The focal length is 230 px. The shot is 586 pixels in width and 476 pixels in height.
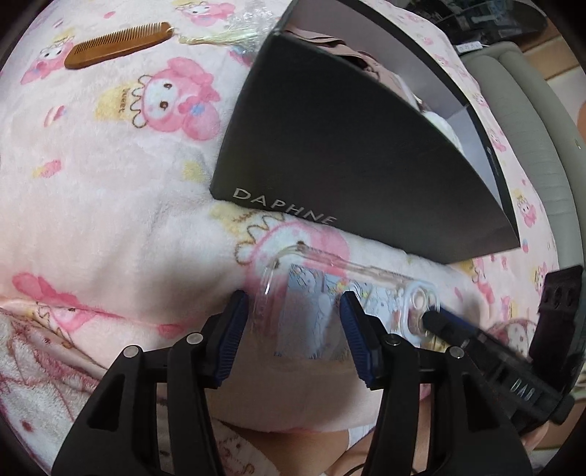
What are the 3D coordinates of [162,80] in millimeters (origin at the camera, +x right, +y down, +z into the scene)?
(-112, -138, 135)

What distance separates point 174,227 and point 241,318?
0.061 m

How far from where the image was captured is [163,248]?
0.353 feet

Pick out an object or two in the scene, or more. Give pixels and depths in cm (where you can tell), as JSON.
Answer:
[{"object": "pink cartoon blanket", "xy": [109, 164], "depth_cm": 10.9}, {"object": "pale tassel", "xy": [227, 35]}, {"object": "black DAPHNE box", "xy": [348, 157]}, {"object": "brown wooden comb", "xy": [117, 44]}, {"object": "clear phone case", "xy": [329, 293]}]

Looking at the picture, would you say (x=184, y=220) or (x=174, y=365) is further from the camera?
(x=184, y=220)

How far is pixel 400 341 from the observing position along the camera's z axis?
0.074m

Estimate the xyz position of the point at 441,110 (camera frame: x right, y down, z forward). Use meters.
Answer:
(0.246, -0.212, 0.264)

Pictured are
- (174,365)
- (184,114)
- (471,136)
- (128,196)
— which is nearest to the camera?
(174,365)

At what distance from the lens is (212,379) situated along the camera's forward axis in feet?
0.205

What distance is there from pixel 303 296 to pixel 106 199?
0.134 m

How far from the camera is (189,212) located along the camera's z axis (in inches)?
4.72

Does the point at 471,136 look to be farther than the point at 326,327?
Yes

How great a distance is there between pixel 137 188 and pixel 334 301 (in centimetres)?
13.9

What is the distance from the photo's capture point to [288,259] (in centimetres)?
13.1

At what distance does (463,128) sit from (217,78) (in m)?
0.358

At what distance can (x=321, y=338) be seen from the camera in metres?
0.123

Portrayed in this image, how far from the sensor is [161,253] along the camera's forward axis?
0.350 feet

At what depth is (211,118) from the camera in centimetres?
15.0
